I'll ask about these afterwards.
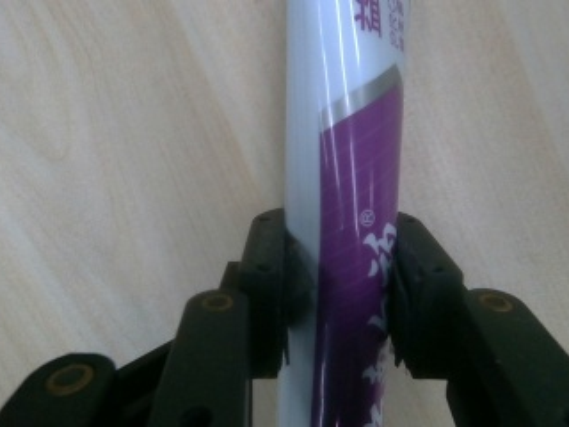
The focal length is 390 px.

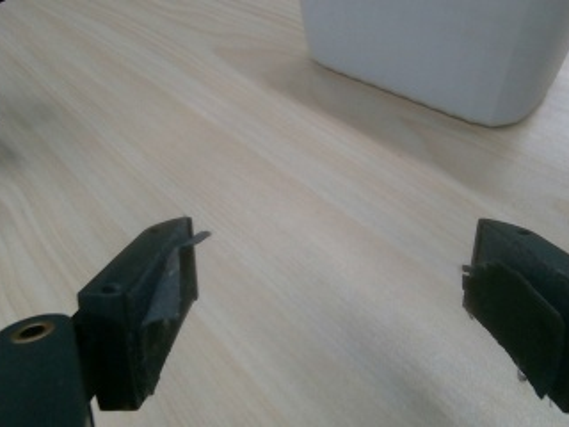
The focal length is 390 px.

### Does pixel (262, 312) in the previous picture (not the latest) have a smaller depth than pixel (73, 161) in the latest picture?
Yes.

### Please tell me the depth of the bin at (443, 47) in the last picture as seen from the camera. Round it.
7 in.

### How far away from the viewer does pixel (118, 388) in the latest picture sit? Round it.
3 in.

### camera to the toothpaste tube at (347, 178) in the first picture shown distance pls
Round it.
3 in.

